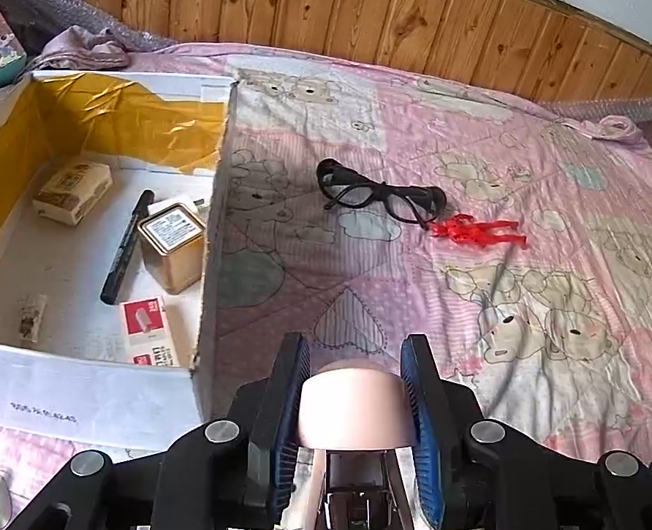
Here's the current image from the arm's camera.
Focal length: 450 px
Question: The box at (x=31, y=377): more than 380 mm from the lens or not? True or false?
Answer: False

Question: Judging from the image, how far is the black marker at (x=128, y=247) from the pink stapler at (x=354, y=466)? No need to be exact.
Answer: ~350 mm

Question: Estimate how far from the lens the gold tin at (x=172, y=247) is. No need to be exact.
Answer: ~339 mm

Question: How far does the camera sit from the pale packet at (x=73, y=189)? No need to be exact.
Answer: ~389 mm

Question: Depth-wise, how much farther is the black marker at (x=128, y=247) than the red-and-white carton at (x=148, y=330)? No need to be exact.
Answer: ~56 mm

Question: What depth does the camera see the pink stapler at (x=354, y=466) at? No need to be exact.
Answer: ~89 mm

